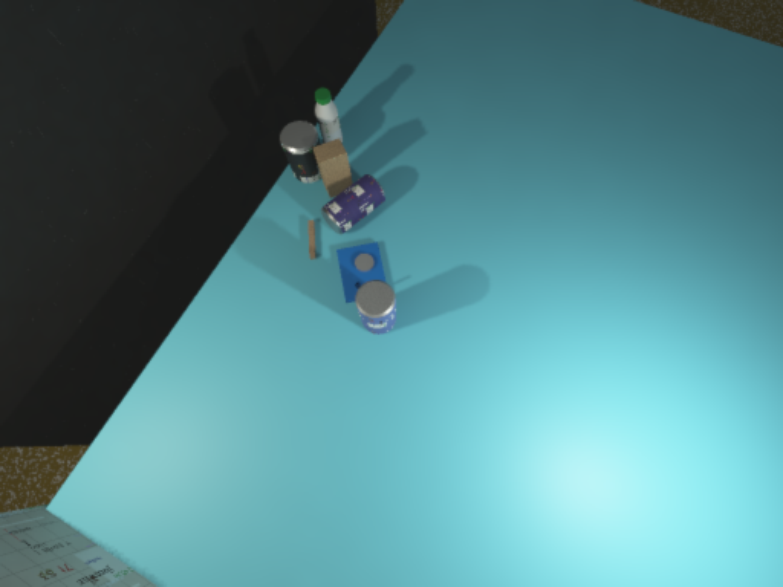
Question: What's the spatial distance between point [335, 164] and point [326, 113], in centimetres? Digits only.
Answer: 12.3

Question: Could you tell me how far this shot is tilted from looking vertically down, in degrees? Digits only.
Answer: 19

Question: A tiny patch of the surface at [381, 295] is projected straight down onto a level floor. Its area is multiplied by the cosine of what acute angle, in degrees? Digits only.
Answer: 0

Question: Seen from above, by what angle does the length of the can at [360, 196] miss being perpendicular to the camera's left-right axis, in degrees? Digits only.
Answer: 52

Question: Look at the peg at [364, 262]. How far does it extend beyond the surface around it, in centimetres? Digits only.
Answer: 0.7

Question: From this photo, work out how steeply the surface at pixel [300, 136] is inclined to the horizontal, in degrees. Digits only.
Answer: 0

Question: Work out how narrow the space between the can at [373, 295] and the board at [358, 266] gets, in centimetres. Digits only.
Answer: 0.9

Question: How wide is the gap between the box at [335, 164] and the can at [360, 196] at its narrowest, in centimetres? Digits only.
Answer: 1.3

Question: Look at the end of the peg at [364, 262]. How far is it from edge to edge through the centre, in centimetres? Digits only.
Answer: 3.7

